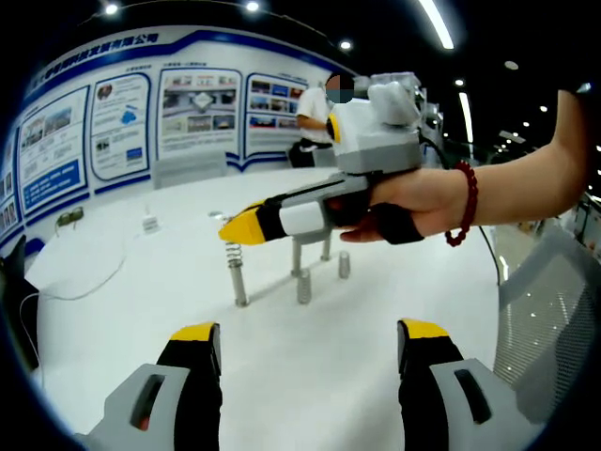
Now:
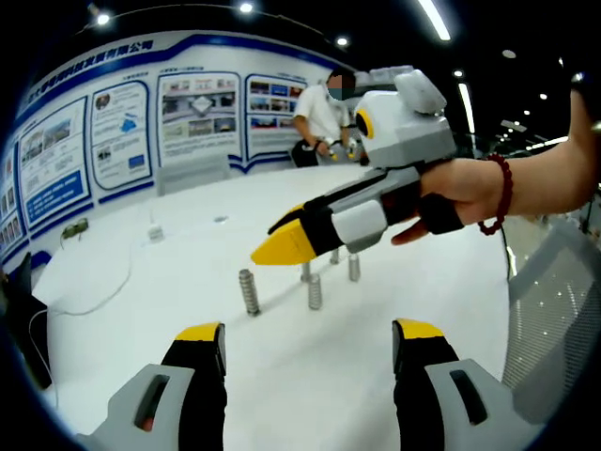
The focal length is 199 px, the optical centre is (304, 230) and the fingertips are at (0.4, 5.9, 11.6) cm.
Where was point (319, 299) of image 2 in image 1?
[308, 293]
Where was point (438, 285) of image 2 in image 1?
[428, 286]
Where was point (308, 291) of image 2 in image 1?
[297, 286]
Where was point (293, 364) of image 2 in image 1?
[283, 357]
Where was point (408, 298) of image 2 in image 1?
[398, 297]
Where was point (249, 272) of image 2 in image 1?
[237, 263]
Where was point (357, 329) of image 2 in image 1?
[345, 324]
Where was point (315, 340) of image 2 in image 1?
[305, 334]
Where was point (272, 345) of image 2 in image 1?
[260, 336]
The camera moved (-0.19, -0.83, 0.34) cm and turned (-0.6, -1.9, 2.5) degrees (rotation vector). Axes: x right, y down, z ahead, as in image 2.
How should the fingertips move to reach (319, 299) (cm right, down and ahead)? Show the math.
Same point in image 1: (308, 293)
Lens distortion: small
With the camera's turn undone = (308, 293) rotated by (0.6, 1.9, -2.5) degrees = (317, 290)
Shift in y = 290 - 299 = -9 px, too small to triangulate
Depth ~ 22.0 cm
Right of the camera ~ 1.6 cm
Down from the camera ~ 8.0 cm
From the fingertips = (right, down, depth) - fingertips = (1.6, 8.0, 22.0) - (0.4, 5.9, 11.6) = (1.2, 2.1, 10.4) cm
Between the fingers? no
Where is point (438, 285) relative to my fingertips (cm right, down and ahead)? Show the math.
Same point in image 1: (428, 286)
Lens distortion: too large to triangulate
Depth ~ 23.2 cm
Right of the camera ~ 19.1 cm
Down from the camera ~ 7.9 cm
From the fingertips = (right, down, depth) - fingertips = (19.1, 7.9, 23.2) - (0.4, 5.9, 11.6) = (18.7, 2.0, 11.6) cm
Between the fingers? no
